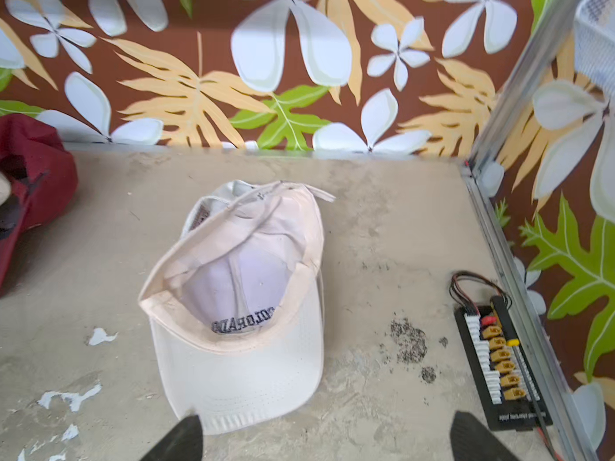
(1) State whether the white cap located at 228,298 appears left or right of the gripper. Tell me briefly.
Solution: Left, that's it.
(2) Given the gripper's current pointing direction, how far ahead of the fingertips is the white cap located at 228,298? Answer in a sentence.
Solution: I'd say 26.4cm.
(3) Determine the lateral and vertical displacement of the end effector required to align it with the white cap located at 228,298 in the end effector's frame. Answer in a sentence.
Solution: It's 12.9cm to the left and 12.3cm down in the gripper's frame.
